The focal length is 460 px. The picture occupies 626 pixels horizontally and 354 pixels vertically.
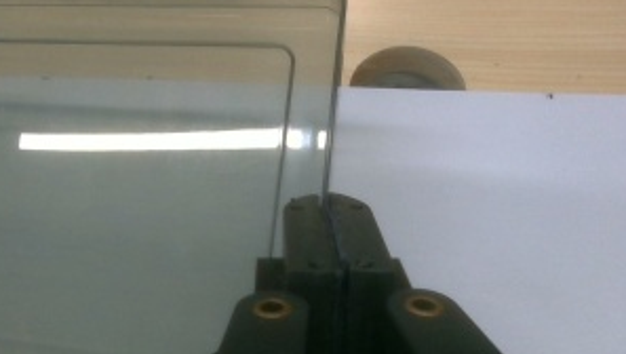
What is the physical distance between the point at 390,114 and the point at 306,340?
12.2 cm

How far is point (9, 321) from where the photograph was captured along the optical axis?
14.0 centimetres

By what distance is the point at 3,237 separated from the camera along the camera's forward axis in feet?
0.519

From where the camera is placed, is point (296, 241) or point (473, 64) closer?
point (296, 241)

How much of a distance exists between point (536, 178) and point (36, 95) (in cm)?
19.5

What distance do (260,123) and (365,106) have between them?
0.132 ft

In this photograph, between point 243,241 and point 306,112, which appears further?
point 306,112

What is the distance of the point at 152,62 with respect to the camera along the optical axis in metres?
0.187

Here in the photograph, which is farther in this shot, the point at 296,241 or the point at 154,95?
the point at 154,95

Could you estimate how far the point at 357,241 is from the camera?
0.086 meters

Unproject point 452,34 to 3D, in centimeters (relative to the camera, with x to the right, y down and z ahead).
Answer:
(6.3, -6.5, 21.8)

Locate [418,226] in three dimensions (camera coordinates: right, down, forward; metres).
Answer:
(0.035, 0.017, 0.157)

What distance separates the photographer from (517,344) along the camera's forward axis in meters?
0.140

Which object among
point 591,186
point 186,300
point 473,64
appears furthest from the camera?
point 473,64

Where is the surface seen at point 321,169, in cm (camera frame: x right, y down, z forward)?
(0.3, -0.2, 16.4)

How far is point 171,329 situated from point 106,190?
2.40 inches

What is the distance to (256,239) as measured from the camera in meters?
0.150

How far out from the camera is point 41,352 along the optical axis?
0.132 meters

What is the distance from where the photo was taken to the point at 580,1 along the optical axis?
0.223m

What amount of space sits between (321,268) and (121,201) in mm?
110

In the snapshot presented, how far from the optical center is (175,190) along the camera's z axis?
162mm

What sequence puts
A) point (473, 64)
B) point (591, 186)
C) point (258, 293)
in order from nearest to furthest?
point (258, 293) < point (591, 186) < point (473, 64)

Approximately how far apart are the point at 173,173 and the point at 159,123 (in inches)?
0.92
